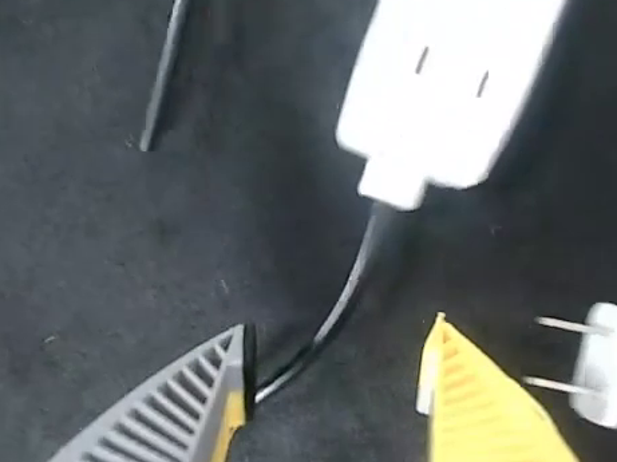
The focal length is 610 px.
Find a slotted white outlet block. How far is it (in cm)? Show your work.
Position in the image: (463, 51)
Edge pixels: (369, 26), (532, 88)
Size in pixels = sqrt((532 - 369)**2 + (88 - 26)**2) = 174 px
True size ~ 3.2 cm
Distance from the camera = focal length * true size / size in pixels = 610 * 3.2 / 174 = 11.2 cm
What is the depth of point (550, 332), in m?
0.137
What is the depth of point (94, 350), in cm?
14.9
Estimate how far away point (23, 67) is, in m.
0.140
